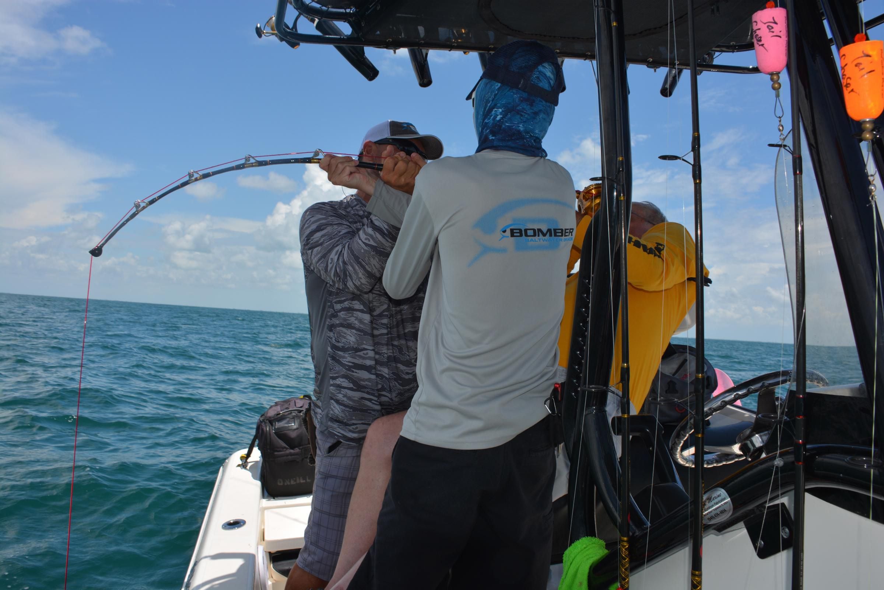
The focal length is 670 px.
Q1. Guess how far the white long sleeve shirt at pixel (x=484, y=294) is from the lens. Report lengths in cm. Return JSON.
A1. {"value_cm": 135.0}

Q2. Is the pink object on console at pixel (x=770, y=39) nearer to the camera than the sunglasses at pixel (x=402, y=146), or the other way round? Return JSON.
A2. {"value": "pink object on console"}

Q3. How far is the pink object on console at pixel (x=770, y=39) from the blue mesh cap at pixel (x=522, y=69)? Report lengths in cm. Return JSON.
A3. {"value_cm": 47.9}

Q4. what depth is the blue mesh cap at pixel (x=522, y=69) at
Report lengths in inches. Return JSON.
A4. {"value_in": 56.7}

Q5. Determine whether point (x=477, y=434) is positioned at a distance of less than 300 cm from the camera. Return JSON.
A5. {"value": true}

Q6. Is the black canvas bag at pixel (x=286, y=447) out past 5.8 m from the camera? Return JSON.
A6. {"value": false}

